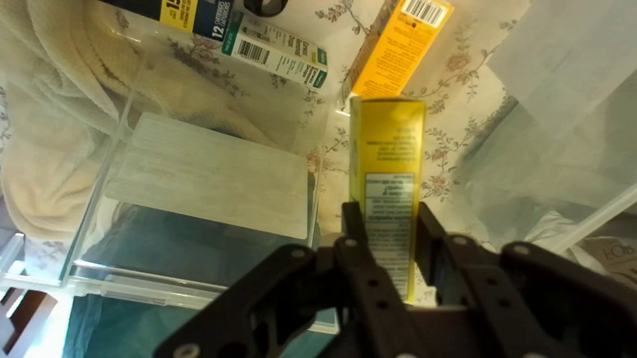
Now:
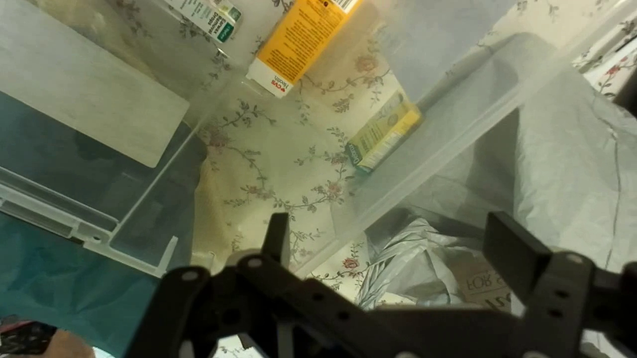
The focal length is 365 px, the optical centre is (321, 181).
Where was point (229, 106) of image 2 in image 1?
[326, 134]
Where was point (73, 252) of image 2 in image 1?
hidden
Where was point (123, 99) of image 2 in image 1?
[260, 179]
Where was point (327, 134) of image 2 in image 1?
[425, 136]
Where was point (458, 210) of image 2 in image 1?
[592, 196]
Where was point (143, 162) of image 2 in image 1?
[296, 236]
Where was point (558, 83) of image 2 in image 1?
out of view
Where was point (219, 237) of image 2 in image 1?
hidden
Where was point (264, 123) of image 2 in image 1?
hidden
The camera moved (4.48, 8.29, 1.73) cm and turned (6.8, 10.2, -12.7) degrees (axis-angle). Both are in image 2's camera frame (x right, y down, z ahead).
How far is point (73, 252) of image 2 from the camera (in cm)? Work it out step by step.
Same point in image 1: hidden, so can't triangulate
Depth by eye: about 25.7 cm
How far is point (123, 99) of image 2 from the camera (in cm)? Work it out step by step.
Same point in image 1: (260, 179)
Lens distortion: small
Without the rotation = (260, 179) rotated by (-6.8, -10.2, 12.7) degrees = (188, 202)
Shift in y = 202 - 99 = 103 px
Pixels from centre = 202 - 181 = 21 px
Depth = (focal length * move down - pixels from centre * move ahead) / shift = (365 * 8.29 - 21 * 1.73) / 103 = (3025.85 - 36.33) / 103 = 2989.52 / 103 = 29.0 cm
